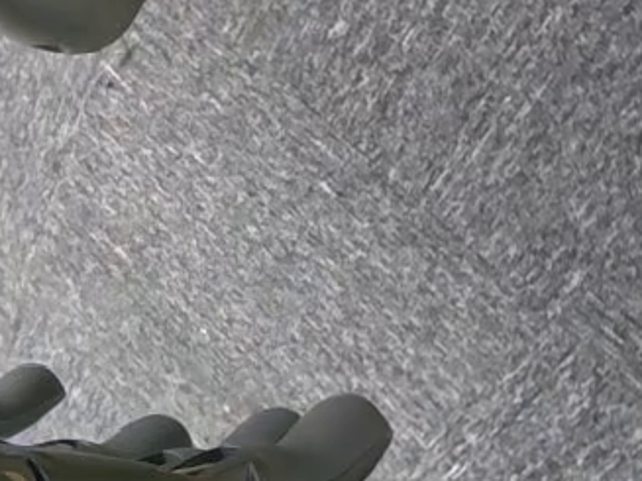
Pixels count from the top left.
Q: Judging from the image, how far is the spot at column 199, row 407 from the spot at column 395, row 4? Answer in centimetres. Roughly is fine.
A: 47
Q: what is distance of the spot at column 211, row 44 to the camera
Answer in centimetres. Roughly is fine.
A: 75
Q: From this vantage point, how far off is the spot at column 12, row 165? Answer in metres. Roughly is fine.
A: 0.98
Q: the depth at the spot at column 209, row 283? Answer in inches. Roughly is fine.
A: 33
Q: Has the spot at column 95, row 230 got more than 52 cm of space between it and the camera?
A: Yes
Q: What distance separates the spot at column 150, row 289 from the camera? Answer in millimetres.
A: 892
